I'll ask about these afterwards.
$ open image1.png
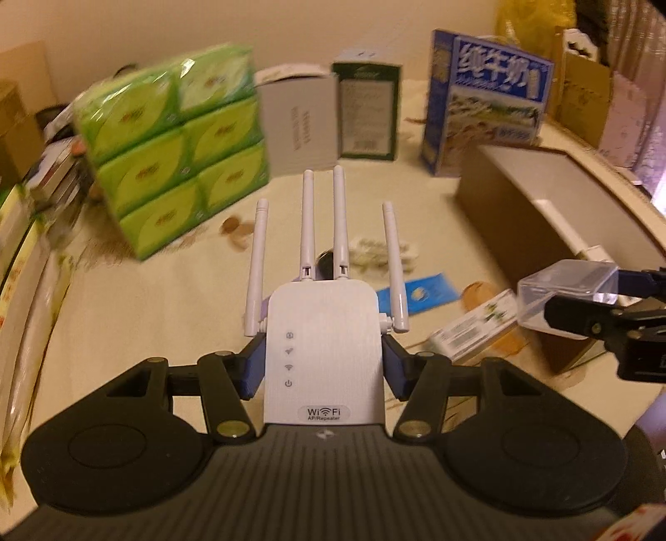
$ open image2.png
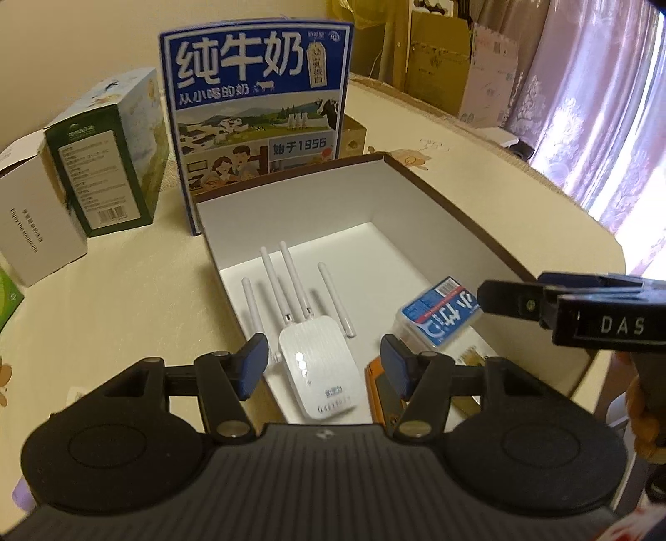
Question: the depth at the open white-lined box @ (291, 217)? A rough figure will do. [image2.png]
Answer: 15 inches

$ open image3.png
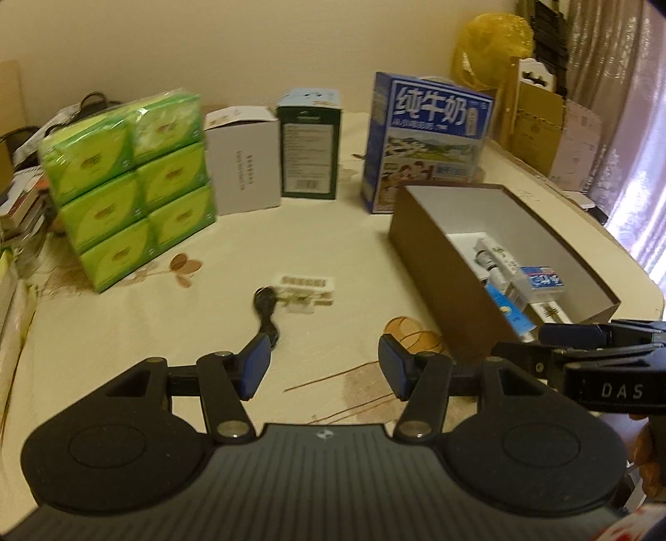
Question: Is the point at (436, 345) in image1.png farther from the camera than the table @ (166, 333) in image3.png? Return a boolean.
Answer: False

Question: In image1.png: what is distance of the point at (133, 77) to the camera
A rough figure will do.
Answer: 11 inches

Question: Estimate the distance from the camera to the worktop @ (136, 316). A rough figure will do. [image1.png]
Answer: 13 inches

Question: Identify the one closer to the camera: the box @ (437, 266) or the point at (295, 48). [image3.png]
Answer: The box @ (437, 266)

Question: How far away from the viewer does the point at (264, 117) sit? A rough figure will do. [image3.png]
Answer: 20 inches

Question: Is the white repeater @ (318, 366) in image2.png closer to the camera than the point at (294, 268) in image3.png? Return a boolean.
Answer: True

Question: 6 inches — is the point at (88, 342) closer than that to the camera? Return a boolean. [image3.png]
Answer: False

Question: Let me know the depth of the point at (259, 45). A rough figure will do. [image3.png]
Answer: 38 inches

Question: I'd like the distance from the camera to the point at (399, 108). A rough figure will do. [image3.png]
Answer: 19 inches

